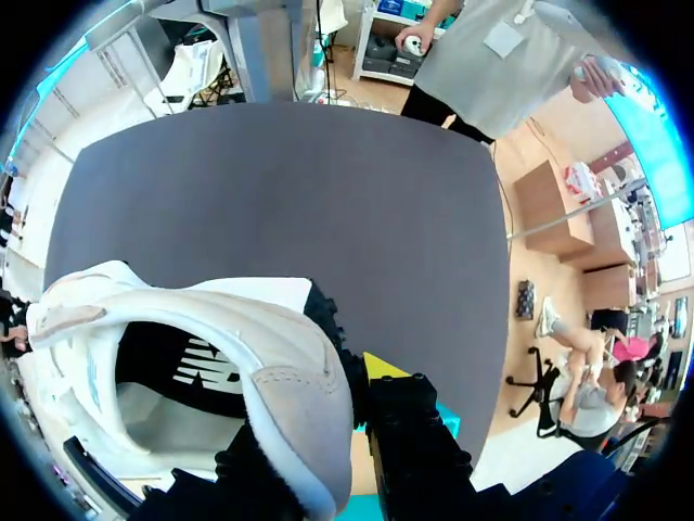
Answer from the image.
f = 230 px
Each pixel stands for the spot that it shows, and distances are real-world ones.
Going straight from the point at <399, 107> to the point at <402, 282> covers 165.2cm.
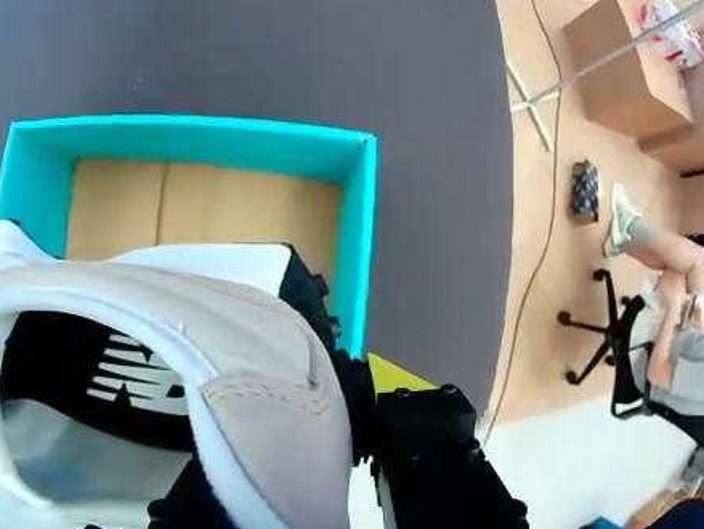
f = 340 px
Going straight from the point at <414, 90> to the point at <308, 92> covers 13.9cm.
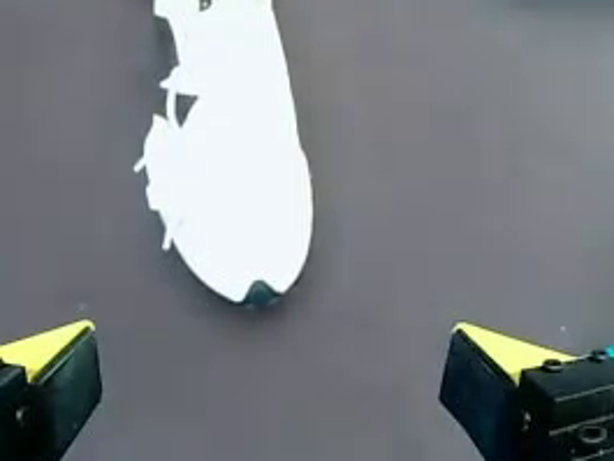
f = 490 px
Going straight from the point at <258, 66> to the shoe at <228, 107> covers 3.2cm.
